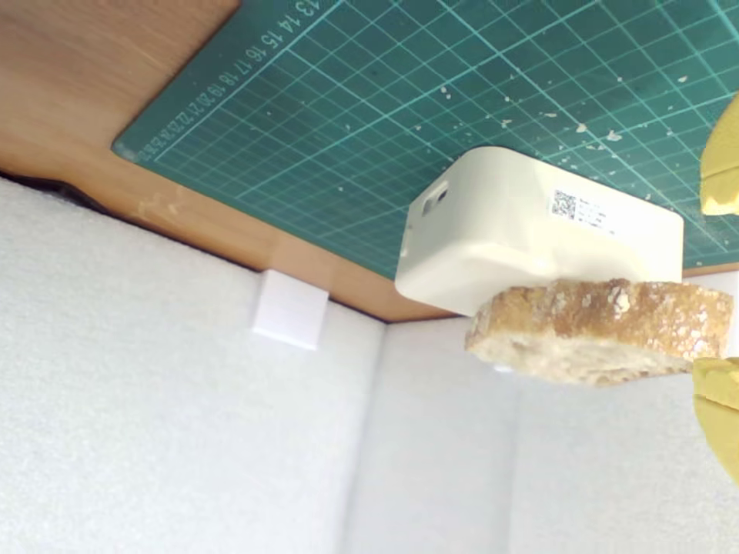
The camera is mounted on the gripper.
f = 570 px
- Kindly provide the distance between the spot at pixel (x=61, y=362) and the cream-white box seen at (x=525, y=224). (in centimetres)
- around 40.4 cm
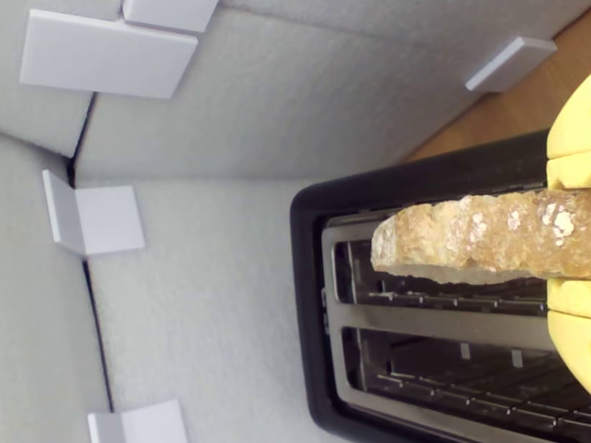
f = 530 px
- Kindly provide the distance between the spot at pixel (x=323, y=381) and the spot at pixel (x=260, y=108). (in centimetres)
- around 27.5 cm
